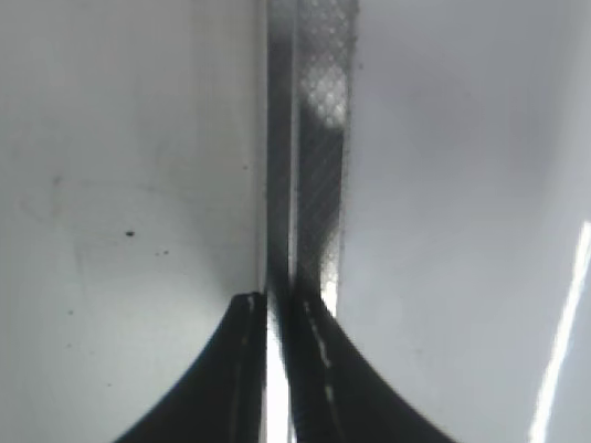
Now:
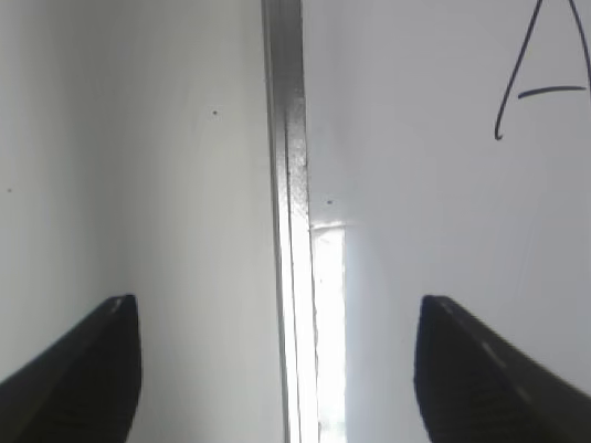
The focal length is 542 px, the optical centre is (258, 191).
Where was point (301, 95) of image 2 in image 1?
[336, 196]
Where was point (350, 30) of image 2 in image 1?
[476, 47]
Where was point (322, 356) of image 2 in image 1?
out of view
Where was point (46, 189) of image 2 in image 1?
out of view
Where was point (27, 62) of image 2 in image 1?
out of view
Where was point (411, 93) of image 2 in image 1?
[587, 196]
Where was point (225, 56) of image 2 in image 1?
[155, 98]
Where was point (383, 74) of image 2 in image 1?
[534, 154]
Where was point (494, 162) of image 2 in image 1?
out of view
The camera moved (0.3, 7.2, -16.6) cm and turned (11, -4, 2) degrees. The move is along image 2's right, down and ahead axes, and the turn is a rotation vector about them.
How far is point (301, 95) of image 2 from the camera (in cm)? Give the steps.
Match in image 1: (336, 196)
Lens distortion: small
Without the rotation = (336, 196) rotated by (-11, 4, -2) degrees = (379, 299)
Parallax in y = 299 - 95 = 204 px
Pixels from centre = 299 - 191 = 108 px
Depth = (focal length * move down - pixels from centre * move ahead) / parallax = (542 * 7.2 - 108 * (-16.6)) / 204 = (3902.4 - (-1792.8)) / 204 = 5695.2 / 204 = 27.9 cm
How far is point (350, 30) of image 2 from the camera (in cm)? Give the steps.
Match in image 1: (476, 47)
Lens distortion: small
Without the rotation = (476, 47) rotated by (-11, 4, -2) degrees = (510, 144)
Parallax in x = 510 - 350 = 160 px
Pixels from centre = 510 - 258 = 252 px
Depth = (focal length * move right - pixels from centre * move ahead) / parallax = (542 * 0.3 - 252 * (-16.6)) / 160 = (162.6 - (-4183.2)) / 160 = 4345.8 / 160 = 27.2 cm
